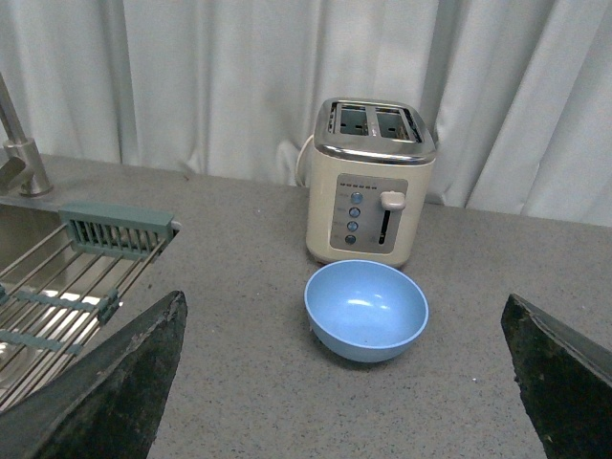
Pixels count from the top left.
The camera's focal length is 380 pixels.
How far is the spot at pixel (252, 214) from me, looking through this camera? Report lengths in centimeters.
Looks like 66.6 centimeters.
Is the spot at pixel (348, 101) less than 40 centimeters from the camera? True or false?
false
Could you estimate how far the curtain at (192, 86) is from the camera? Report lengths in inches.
Looks like 28.1 inches.
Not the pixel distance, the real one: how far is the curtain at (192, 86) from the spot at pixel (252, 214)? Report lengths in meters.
They're about 0.276 meters apart.
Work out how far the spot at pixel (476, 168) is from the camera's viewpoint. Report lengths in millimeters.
That's 685 millimeters.
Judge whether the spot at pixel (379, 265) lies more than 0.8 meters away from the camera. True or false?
false
